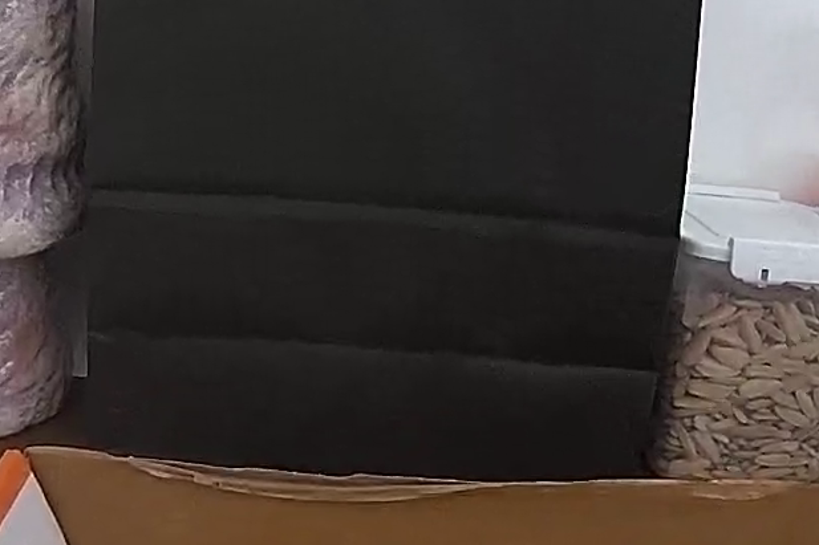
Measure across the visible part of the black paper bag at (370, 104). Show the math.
True size ~ 25.1 cm
Edge pixels: (93, 91), (689, 119)
Apparent size = sqrt((689 - 93)**2 + (119 - 91)**2) = 597 px
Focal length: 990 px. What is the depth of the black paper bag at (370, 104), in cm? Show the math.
Distance from the camera = focal length * true size / apparent size = 990 * 25.1 / 597 = 41.6 cm
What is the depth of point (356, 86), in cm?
40.0
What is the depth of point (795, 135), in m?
0.489
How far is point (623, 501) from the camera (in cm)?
31.0
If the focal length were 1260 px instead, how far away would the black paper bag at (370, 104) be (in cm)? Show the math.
Distance from the camera = focal length * true size / apparent size = 1260 * 25.1 / 597 = 53.0 cm
